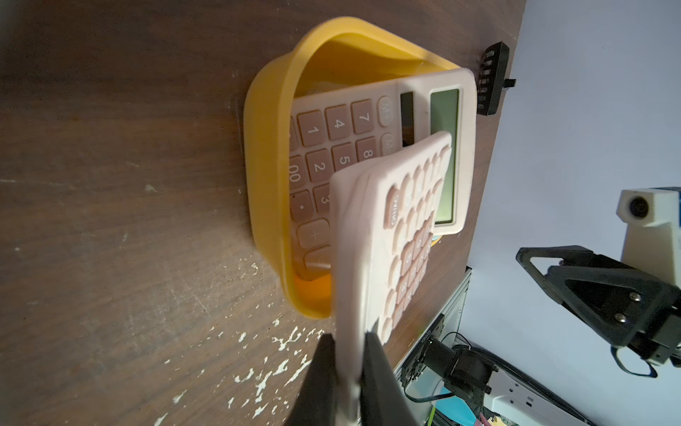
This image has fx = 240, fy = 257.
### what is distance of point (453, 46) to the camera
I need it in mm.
The camera is 316 millimetres from point (453, 46).

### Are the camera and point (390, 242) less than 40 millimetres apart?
no

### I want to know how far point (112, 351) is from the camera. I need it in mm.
It's about 135 millimetres away.

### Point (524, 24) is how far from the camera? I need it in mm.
The depth is 518 millimetres.

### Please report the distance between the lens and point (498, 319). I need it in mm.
Its depth is about 742 millimetres.

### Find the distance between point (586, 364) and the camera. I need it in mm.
Estimated at 616 millimetres.

